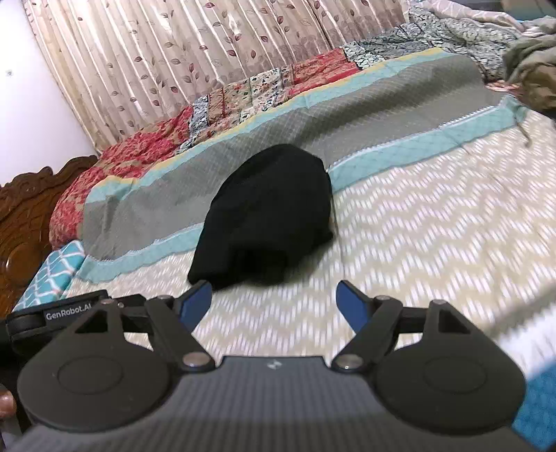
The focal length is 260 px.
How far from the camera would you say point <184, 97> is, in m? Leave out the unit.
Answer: 1.190
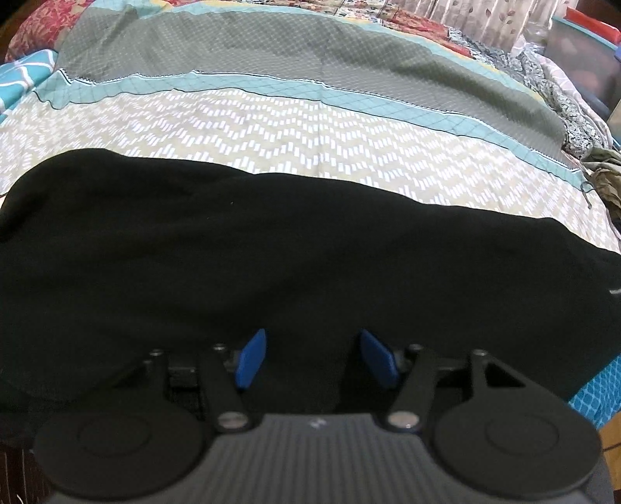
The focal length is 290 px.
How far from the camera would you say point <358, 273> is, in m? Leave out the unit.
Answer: 0.168
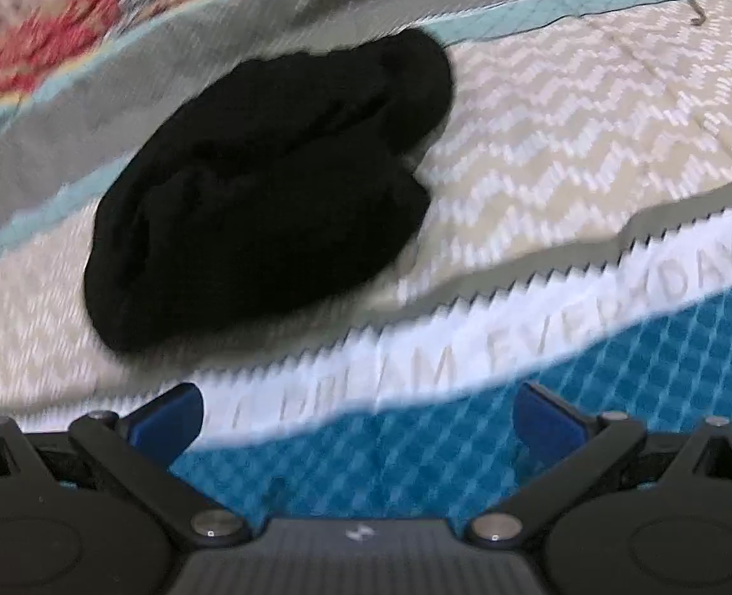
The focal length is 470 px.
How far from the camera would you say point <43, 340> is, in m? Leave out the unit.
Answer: 0.357
